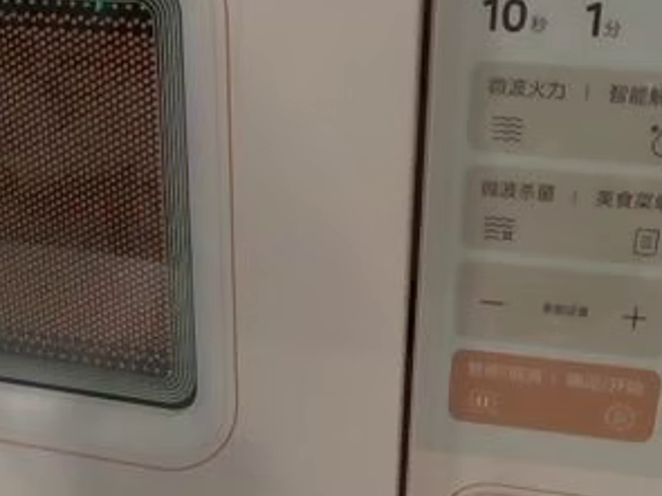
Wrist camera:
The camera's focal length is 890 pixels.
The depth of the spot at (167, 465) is 288 millimetres.
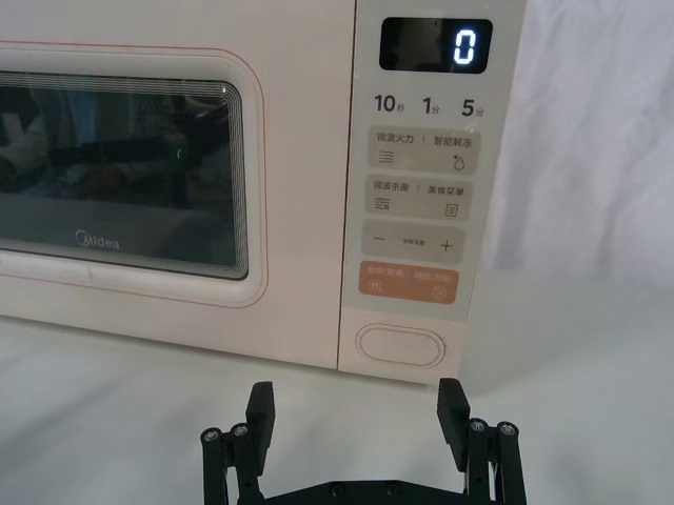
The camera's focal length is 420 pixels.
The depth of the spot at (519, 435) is 260 millimetres.
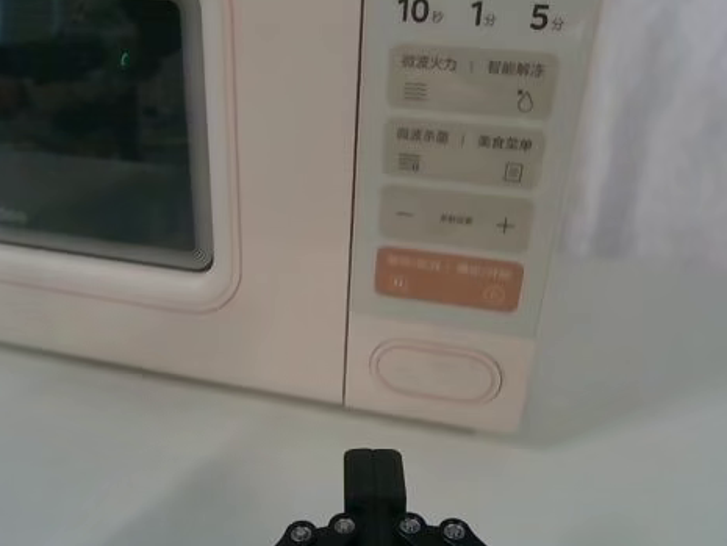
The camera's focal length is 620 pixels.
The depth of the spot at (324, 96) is 227 millimetres.
